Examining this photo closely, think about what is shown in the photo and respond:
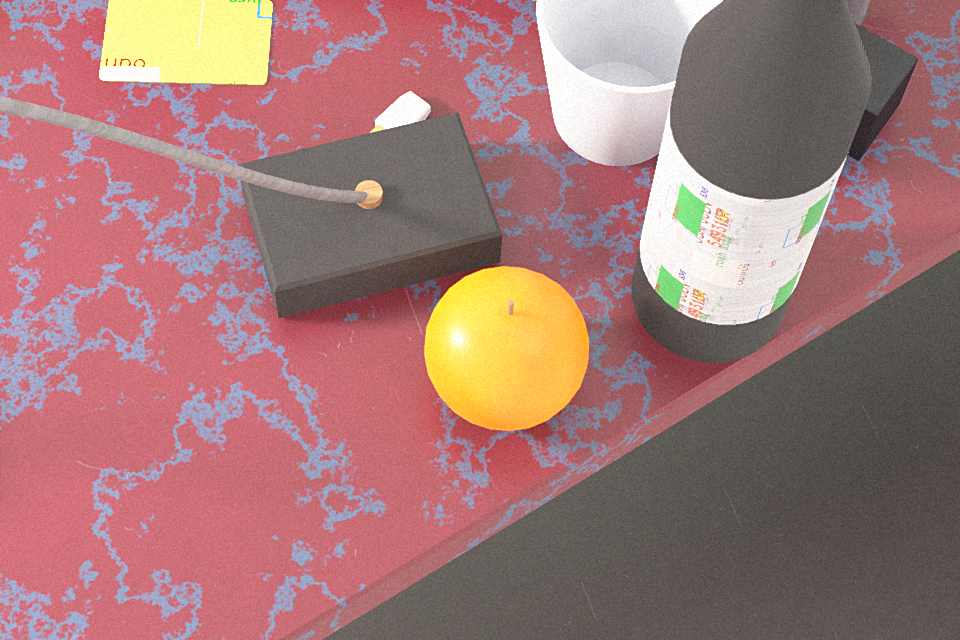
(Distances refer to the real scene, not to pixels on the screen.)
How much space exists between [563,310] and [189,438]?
18.5 cm

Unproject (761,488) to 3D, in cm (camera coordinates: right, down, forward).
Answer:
(28.7, 17.2, 184.4)

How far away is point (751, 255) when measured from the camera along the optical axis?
77.3 centimetres

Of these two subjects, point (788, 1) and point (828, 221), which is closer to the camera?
point (788, 1)

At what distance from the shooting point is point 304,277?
0.846 m

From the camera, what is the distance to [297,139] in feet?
3.008

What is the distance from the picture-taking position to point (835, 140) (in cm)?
70.6

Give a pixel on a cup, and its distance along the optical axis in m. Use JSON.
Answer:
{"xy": [616, 58], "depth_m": 0.938}

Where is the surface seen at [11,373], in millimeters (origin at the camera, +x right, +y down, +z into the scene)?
(-220, 25, 852)

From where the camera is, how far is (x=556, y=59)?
2.766ft

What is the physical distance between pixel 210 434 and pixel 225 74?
0.663ft

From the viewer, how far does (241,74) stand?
0.933 m

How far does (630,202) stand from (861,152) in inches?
4.73

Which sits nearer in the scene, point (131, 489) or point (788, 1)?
point (788, 1)

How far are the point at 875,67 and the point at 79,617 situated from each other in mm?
463

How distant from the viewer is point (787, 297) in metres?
0.835

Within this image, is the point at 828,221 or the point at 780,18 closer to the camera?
the point at 780,18

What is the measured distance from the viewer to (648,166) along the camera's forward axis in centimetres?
91.6
